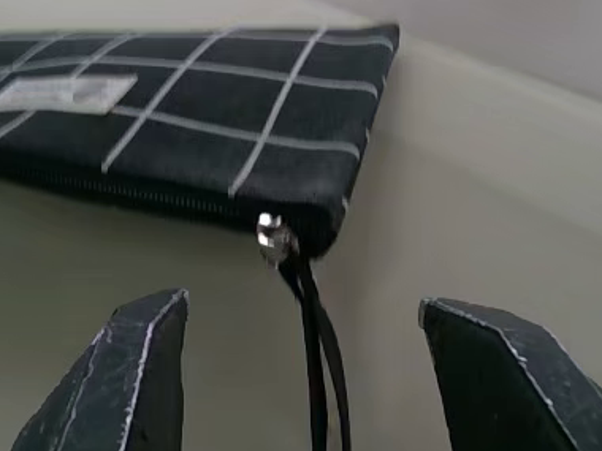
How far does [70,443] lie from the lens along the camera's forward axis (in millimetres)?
59

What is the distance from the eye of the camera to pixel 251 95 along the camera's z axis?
208 mm

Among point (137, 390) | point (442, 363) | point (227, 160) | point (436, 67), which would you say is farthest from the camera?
point (436, 67)

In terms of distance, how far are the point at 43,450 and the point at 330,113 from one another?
0.153 metres

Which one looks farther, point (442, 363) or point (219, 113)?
point (219, 113)

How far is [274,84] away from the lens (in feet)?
0.699

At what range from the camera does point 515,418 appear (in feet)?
0.236

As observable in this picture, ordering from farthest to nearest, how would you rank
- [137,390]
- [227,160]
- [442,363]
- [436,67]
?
[436,67] → [227,160] → [442,363] → [137,390]

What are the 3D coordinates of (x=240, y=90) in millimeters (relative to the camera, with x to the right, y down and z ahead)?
(-20, -45, 210)

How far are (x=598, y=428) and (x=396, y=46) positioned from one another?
20.2 cm

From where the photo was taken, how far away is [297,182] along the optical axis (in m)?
0.167

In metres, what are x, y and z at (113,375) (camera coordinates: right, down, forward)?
(-0.021, 0.017, 0.067)

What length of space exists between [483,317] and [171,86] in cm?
15.8

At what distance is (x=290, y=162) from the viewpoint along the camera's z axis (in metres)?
0.176

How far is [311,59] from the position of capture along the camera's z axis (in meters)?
0.228

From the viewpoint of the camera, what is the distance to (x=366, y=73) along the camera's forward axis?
0.218 m

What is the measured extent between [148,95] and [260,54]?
0.047 m

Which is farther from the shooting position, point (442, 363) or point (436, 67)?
point (436, 67)

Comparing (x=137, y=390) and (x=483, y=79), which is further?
(x=483, y=79)

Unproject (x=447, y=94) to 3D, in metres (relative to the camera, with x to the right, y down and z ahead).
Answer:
(0.054, -0.049, 0.238)

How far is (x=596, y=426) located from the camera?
0.065m

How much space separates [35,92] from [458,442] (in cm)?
19.5

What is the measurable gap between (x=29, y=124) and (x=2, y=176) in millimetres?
20
